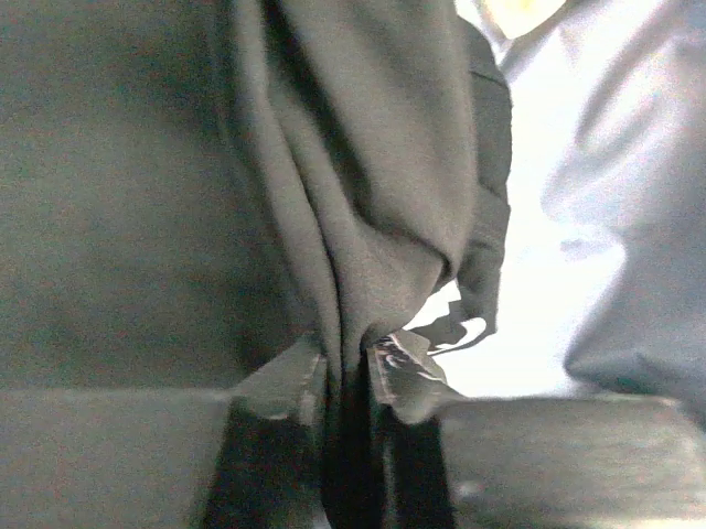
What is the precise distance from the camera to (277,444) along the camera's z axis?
0.058 meters

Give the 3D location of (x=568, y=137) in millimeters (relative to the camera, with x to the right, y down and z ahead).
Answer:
(117, -72, 233)

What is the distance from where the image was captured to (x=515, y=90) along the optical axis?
247 mm

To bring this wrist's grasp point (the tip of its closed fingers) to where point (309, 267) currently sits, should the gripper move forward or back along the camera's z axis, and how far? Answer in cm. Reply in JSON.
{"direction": "back", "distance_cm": 4.5}

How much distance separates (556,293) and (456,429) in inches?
8.88

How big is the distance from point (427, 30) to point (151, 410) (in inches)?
4.54

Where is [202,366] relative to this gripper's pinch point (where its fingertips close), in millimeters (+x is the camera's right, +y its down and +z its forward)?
(-65, 24, 38)

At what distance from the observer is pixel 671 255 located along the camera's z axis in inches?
8.12

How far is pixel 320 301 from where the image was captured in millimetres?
102

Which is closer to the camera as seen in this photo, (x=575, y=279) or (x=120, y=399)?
(x=120, y=399)

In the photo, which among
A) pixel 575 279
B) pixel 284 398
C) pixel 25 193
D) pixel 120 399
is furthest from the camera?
pixel 575 279

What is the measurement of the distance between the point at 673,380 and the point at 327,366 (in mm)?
184

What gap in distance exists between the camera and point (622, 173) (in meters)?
0.219

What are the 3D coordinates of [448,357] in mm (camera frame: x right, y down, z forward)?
(54, 51, 247)

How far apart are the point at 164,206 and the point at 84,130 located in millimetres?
50

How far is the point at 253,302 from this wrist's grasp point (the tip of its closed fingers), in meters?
0.062

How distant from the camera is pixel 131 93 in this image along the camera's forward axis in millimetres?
195

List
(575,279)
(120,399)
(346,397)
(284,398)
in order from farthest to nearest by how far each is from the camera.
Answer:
(575,279), (346,397), (284,398), (120,399)

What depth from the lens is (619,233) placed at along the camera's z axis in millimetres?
224

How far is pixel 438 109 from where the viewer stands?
0.118 meters

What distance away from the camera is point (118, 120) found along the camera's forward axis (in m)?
0.194

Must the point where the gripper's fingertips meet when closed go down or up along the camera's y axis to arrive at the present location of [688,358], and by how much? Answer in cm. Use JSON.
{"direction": "down", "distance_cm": 2.1}

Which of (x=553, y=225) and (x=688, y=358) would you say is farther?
(x=553, y=225)

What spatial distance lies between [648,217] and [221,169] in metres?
0.211

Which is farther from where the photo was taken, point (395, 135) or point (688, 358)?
point (688, 358)

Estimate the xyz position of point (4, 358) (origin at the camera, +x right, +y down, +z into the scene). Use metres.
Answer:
(-0.147, 0.038, 0.179)

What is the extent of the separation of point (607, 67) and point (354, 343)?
8.44 inches
